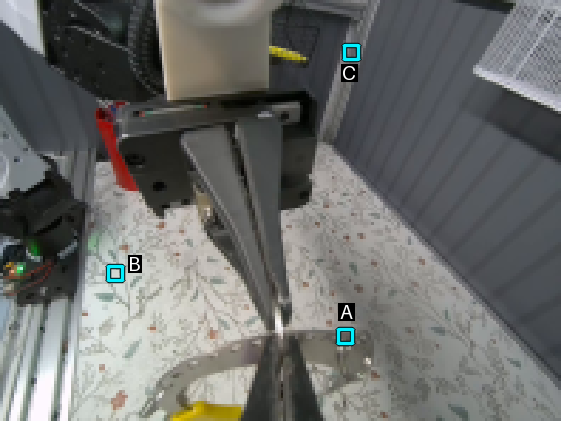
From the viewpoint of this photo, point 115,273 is 17.2 inches away.
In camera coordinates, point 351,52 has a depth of 29.7 inches.
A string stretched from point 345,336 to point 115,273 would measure 18.3 inches.
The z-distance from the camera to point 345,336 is 3.9 inches.
